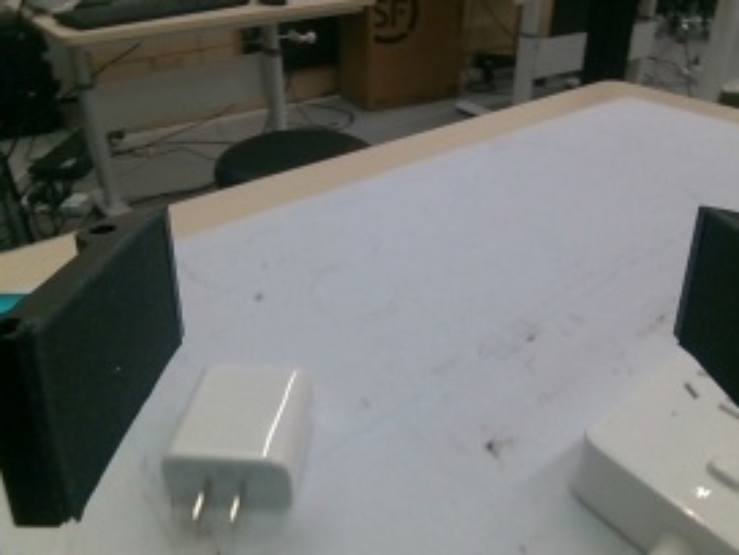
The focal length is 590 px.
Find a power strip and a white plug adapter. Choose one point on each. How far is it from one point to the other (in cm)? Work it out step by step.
Power strip: pixel (686, 480), depth ≈ 19.4 cm
White plug adapter: pixel (237, 452), depth ≈ 20.7 cm
Gap across the image ≈ 15.2 cm
Depth gap = 20.7 − 19.4 = 1.3 cm
Distance = √(gap across the image² + depth gap²) = √(15.2² + 1.3²) = 15.3 cm
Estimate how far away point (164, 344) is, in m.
0.094
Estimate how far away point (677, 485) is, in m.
0.192
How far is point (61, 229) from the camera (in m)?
1.699
